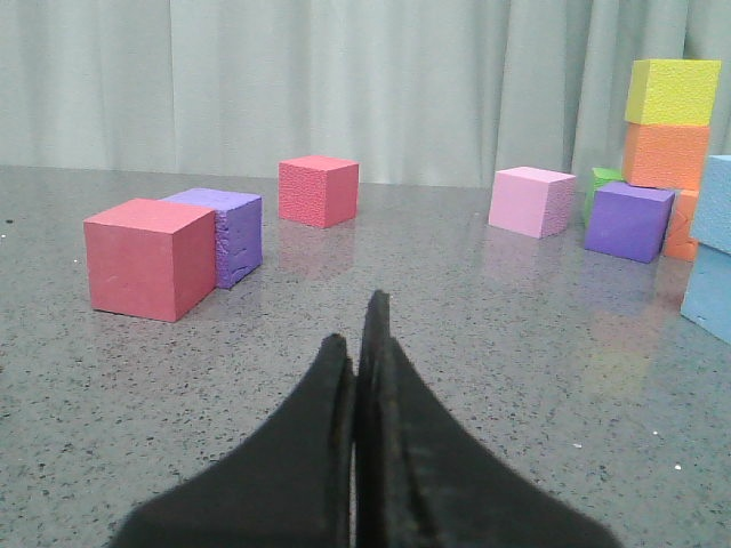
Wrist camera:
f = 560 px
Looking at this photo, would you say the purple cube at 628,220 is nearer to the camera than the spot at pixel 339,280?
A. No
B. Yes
A.
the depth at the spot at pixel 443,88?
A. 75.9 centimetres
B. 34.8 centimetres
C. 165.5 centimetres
A.
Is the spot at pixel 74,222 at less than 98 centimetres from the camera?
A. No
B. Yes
B.
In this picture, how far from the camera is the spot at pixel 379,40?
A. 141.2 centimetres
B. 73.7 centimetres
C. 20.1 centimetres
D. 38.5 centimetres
B.
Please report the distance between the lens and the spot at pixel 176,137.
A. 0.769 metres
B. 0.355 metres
A.
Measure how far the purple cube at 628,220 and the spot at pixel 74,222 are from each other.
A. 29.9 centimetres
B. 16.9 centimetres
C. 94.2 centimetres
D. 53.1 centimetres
D.
